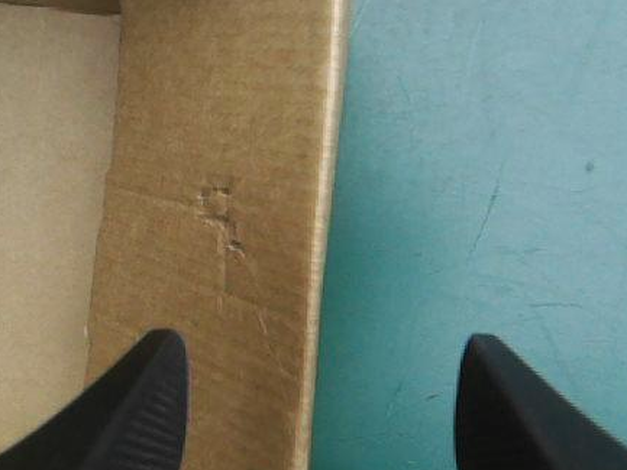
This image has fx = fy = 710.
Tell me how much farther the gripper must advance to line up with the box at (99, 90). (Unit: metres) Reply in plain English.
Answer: Counting only the direction the gripper points, the box at (99, 90) is ahead of the jaw tips by 0.165 metres.
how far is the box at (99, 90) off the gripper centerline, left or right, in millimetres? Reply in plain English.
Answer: Laterally, the box at (99, 90) lies away from the gripper tips by 83 millimetres to the left.
